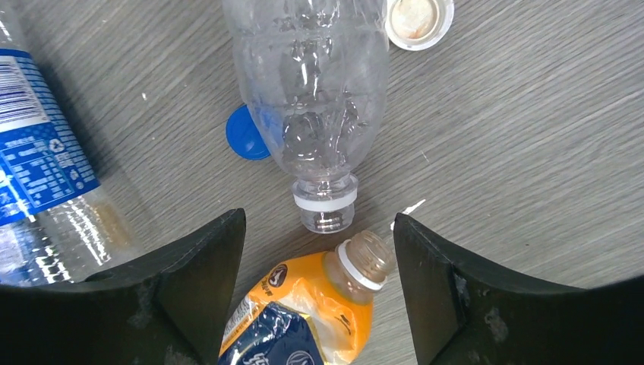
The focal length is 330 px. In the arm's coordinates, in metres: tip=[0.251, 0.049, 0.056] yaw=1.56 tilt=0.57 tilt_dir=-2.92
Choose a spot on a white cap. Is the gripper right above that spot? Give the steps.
White cap: pixel (418, 17)
Where the gripper would land: (318, 216)
Gap right in the picture: about 0.041 m
Gap up in the picture: about 0.088 m
Picture right, in the arm's axes = (cos(yaw), sin(yaw)) = (cos(1.56), sin(1.56)) = (0.011, 1.000)
Picture up, in the arm's axes = (-sin(yaw), cos(yaw)) = (-1.000, 0.011)
Move = gap right * picture right + gap up * picture up = 0.041 * (0.011, 1.000) + 0.088 * (-1.000, 0.011) = (-0.088, 0.042) m
Target = tip + move = (0.251, 0.049) + (-0.088, 0.042) = (0.163, 0.091) m
Distance to move = sqrt((-0.088)^2 + 0.042^2) = 0.098 m
Lined up (within 0.02 m)? 0.098 >= 0.02, so no
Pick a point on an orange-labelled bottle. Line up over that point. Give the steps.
Orange-labelled bottle: pixel (364, 263)
Where the gripper would land: (318, 216)
Gap right in the picture: about 0.022 m
Gap up in the picture: about -0.026 m
Picture right, in the arm's axes = (cos(yaw), sin(yaw)) = (cos(1.56), sin(1.56)) = (0.011, 1.000)
Picture up, in the arm's axes = (-sin(yaw), cos(yaw)) = (-1.000, 0.011)
Move = gap right * picture right + gap up * picture up = 0.022 * (0.011, 1.000) + (-0.026) * (-1.000, 0.011) = (0.026, 0.022) m
Target = tip + move = (0.251, 0.049) + (0.026, 0.022) = (0.277, 0.071) m
Distance to move = sqrt(0.026^2 + 0.022^2) = 0.034 m
Lined up already (within 0.02 m)? 0.034 >= 0.02, so no
